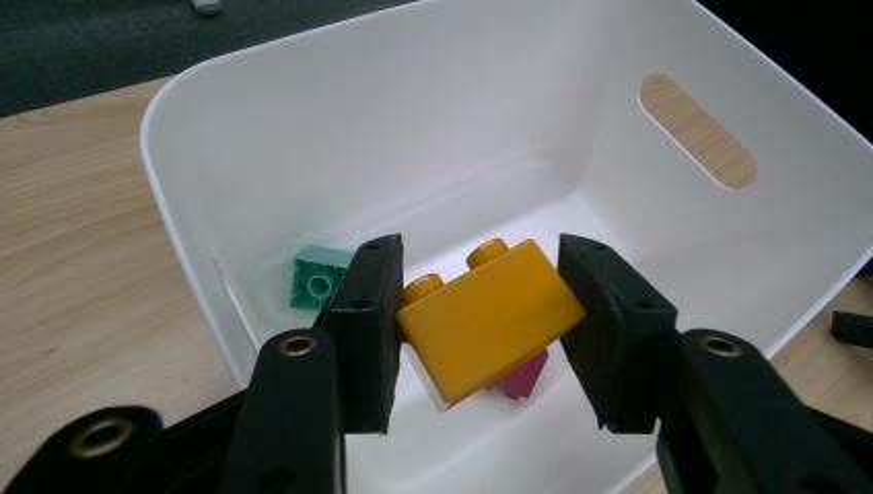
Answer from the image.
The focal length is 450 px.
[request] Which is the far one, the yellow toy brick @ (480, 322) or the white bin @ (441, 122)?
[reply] white bin
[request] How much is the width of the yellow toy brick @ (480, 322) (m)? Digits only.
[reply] 0.020
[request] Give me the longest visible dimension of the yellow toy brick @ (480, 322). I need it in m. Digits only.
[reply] 0.033
